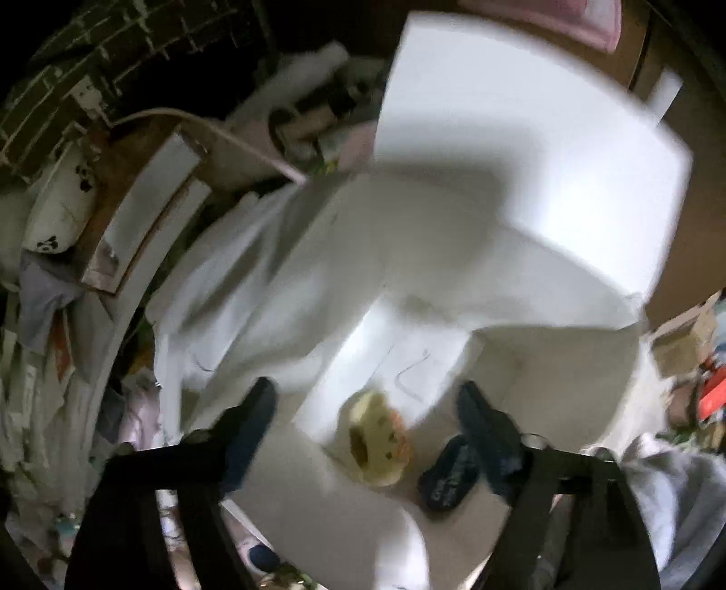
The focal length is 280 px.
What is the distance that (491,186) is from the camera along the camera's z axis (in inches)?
3.53

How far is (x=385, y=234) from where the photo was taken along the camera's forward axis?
0.528ft

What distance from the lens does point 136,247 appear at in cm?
17.7

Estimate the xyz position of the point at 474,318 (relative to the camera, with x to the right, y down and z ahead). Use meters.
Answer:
(0.083, 0.006, 0.196)

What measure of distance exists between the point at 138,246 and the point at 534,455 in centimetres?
28.6

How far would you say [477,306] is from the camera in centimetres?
17.8

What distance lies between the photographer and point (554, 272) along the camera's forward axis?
0.334ft

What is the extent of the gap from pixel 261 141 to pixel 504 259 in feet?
0.721

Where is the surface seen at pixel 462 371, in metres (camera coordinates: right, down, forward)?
(0.081, 0.050, 0.212)

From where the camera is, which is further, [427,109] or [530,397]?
[530,397]

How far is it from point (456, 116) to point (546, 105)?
0.035 metres

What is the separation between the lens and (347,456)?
202 millimetres

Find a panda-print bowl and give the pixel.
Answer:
(59, 200)

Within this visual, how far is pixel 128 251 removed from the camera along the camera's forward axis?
0.564 ft

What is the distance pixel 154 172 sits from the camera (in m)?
0.154

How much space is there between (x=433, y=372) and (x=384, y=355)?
4.2 centimetres

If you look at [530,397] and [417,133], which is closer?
[417,133]

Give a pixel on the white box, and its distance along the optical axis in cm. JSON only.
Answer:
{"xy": [522, 227], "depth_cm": 9.3}
